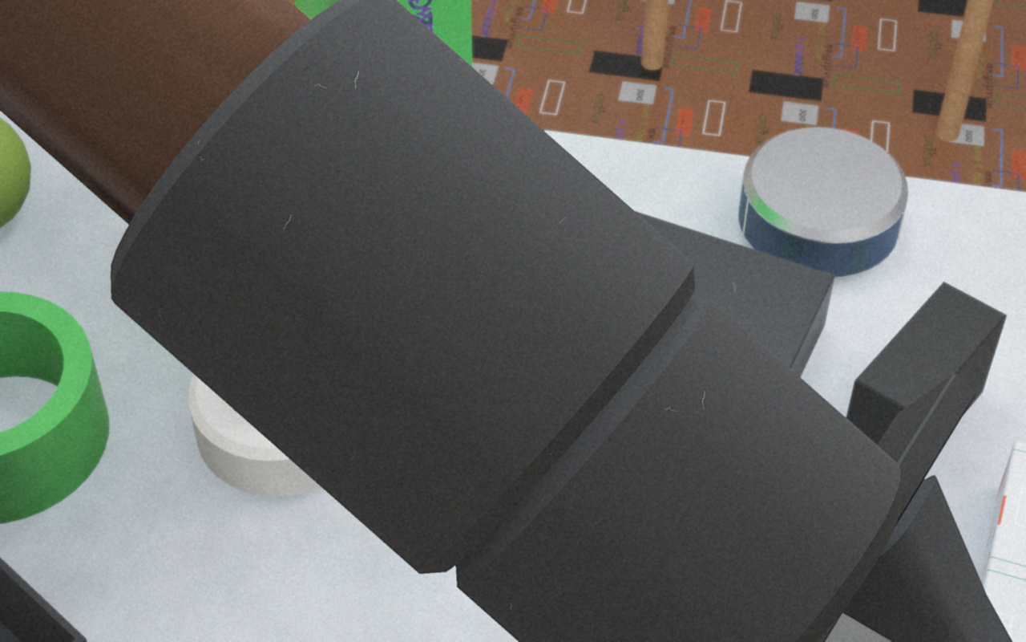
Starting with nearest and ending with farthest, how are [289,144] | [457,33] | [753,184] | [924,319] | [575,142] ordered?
[289,144] → [457,33] → [924,319] → [753,184] → [575,142]

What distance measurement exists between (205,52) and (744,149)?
1.88 meters

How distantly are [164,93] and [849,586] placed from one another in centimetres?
13.6

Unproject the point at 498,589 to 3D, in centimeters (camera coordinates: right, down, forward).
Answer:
(-0.2, 4.4, 28.9)

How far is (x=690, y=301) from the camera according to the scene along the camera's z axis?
0.30 m

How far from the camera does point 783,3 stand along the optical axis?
2.32 meters

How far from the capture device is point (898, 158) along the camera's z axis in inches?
83.51

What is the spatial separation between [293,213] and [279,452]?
0.52 m

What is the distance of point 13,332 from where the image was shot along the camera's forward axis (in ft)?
2.73

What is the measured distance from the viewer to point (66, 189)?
0.95m

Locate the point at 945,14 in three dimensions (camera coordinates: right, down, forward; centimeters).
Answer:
(57.0, -40.4, 230.7)

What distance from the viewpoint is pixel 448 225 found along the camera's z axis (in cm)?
27.5

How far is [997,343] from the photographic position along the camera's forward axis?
0.82 m

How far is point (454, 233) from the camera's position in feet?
0.90

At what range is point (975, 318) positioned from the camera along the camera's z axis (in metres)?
0.81

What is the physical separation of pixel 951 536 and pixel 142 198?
0.509 ft

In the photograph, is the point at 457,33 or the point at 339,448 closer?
the point at 339,448

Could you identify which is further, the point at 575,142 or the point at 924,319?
the point at 575,142

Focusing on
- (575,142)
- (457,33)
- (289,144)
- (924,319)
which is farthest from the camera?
(575,142)

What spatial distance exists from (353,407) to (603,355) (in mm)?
41

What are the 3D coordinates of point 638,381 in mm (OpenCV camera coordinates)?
(20, 10, 280)

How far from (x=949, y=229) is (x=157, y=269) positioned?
70.7cm
